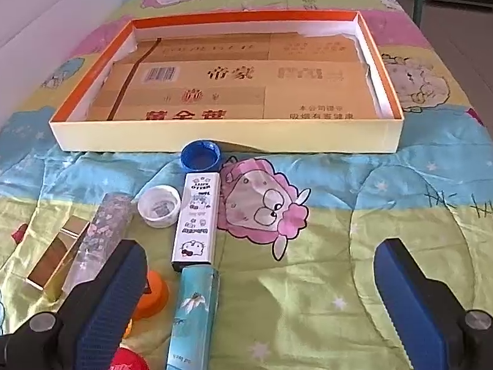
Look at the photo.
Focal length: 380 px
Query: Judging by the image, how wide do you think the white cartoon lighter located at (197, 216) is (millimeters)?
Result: 26 millimeters
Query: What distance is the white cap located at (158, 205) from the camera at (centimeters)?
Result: 25.7 centimeters
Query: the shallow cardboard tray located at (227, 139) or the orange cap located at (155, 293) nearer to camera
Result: the orange cap
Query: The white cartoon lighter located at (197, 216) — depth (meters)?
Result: 0.242 meters
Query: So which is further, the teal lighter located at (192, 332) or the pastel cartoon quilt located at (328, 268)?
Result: the pastel cartoon quilt
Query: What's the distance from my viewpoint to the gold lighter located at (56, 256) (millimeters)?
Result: 213 millimeters
